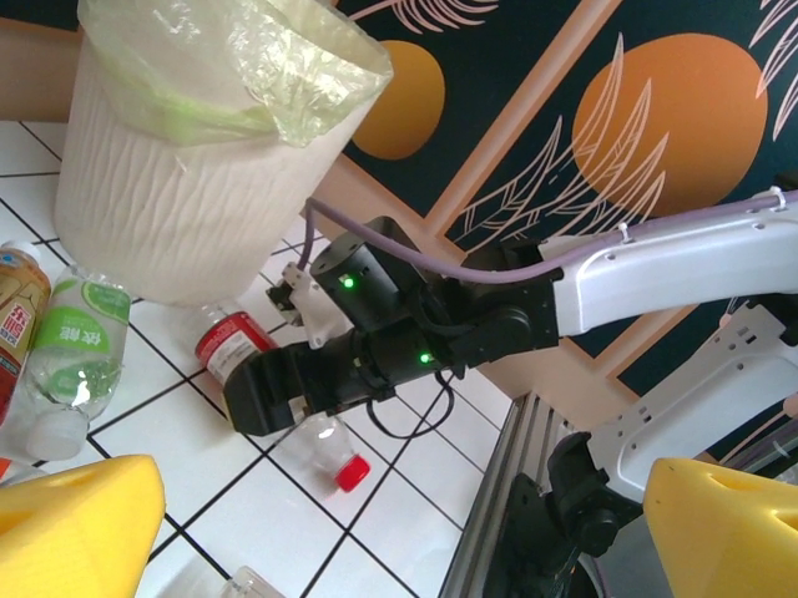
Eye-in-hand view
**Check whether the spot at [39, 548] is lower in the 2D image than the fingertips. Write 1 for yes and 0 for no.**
1

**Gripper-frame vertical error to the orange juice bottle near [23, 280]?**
2.8 inches down

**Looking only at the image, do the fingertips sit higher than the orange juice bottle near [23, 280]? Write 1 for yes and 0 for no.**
0

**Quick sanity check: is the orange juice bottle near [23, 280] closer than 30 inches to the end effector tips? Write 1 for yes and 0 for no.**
1

